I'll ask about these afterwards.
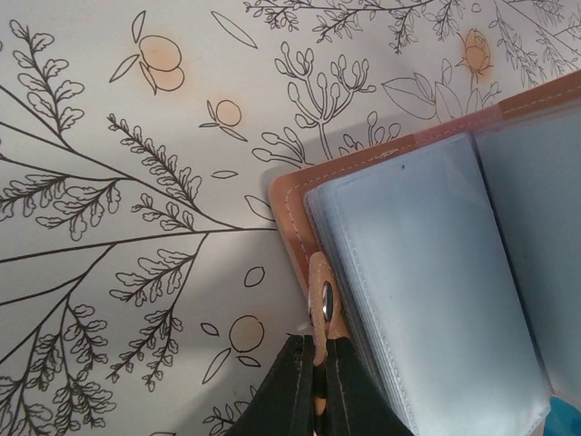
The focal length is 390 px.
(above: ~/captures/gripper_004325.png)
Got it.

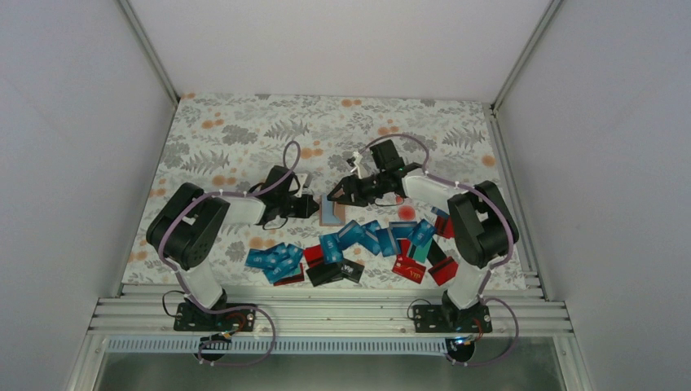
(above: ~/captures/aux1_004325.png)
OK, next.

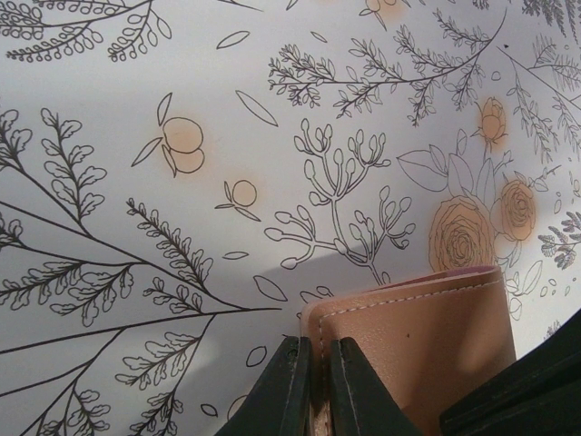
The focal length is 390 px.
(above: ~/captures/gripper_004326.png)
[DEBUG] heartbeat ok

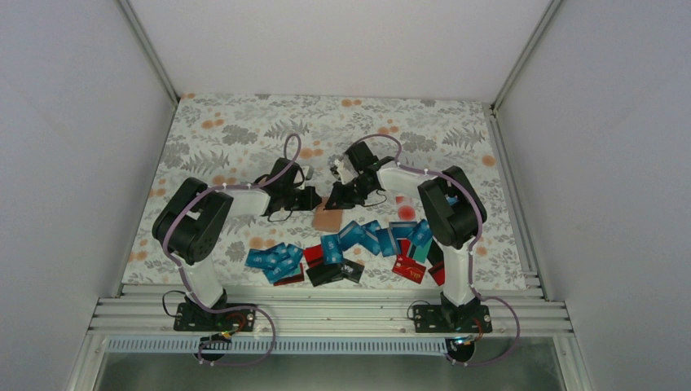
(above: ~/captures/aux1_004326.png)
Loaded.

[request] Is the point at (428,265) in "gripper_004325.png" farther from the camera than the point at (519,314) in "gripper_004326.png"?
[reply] No
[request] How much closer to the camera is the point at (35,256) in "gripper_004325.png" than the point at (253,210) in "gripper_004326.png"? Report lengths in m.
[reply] 0.025
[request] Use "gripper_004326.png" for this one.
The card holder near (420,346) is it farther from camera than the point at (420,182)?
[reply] No
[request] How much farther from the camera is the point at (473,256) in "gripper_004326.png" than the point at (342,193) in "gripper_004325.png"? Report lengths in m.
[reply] 0.056
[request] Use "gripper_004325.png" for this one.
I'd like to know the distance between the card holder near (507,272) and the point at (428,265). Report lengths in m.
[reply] 0.036
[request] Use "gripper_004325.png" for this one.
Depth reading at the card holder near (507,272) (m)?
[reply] 0.118
